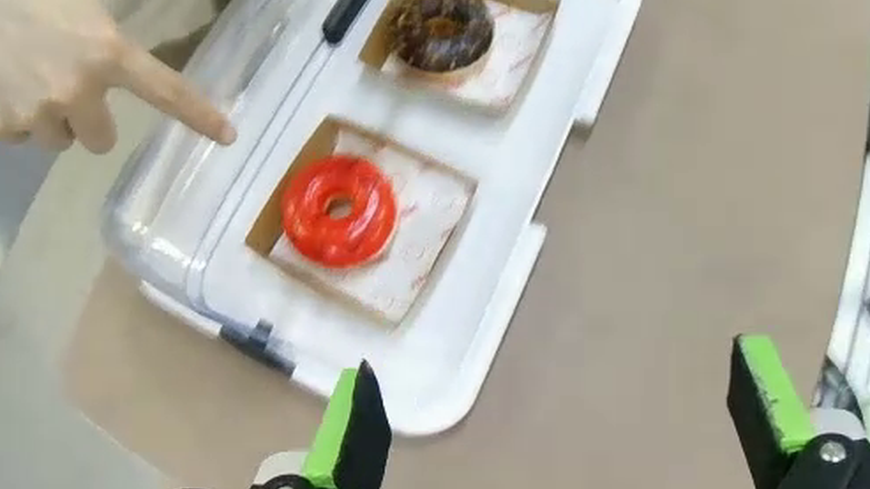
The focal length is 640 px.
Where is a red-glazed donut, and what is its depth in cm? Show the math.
Pixel: (341, 182)
Opposite edges: (283, 211), (396, 211)
Size in pixels = 396 - 283 = 113 px
True size ≈ 8.8 cm
Depth = focal length · true size / size in pixels = 640 · 8.8 / 113 = 49.8 cm
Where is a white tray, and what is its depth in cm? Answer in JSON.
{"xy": [431, 362], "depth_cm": 45.3}
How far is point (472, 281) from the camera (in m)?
0.479
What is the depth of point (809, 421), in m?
0.099
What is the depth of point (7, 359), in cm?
131.1
